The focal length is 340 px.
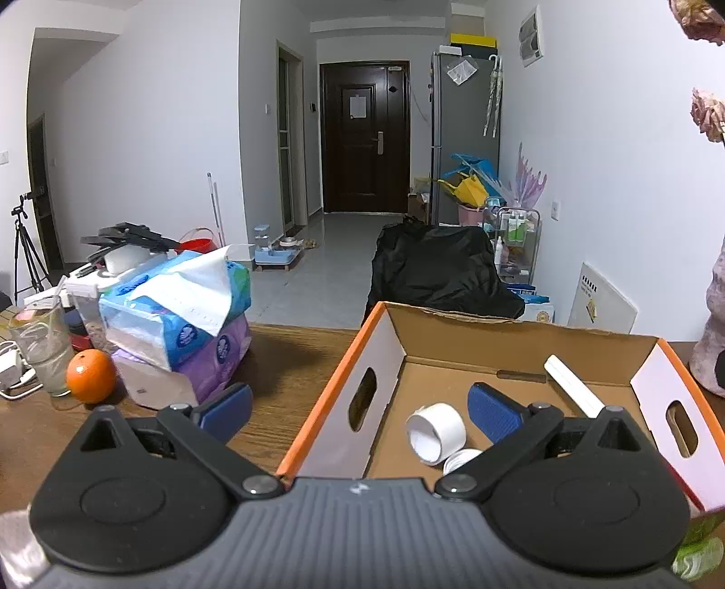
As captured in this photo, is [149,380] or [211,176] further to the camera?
[211,176]

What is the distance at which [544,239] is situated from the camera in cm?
160.3

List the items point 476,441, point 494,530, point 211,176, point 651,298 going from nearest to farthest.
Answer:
point 494,530 < point 476,441 < point 651,298 < point 211,176

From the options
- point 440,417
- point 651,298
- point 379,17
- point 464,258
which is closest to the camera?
point 440,417

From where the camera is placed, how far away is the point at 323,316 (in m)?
1.977

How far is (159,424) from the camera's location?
0.079 meters

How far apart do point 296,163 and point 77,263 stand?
2.845 m

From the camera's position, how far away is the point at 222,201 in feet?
7.922

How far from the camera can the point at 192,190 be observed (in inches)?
93.72

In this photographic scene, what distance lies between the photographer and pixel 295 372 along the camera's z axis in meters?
0.358

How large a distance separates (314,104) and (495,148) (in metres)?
2.548

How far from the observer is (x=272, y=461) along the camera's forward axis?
0.821ft

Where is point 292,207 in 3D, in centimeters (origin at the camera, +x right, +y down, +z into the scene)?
(-77.1, -106.3, 366.3)

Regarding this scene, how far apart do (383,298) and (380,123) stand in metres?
3.582

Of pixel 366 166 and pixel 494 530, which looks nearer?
pixel 494 530

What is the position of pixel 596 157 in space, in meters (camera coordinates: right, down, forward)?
(0.918, -0.567, 1.002)

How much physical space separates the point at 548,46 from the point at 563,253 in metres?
1.128

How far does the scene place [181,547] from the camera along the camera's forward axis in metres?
0.038

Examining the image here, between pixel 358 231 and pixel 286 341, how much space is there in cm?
331.2

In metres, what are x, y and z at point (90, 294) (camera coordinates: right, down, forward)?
(-0.293, -0.008, 0.280)

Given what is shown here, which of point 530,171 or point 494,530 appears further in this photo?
point 530,171

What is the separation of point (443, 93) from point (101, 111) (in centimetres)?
311.1

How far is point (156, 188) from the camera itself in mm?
2384
